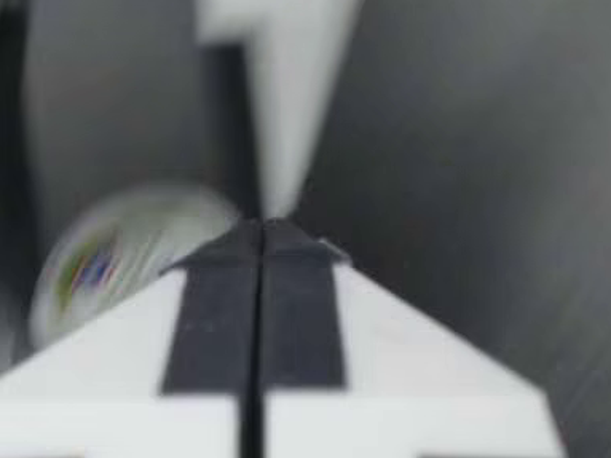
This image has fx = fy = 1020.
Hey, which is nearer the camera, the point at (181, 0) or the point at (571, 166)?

point at (571, 166)

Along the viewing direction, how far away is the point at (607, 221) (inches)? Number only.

12.4

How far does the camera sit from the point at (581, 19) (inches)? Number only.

14.0

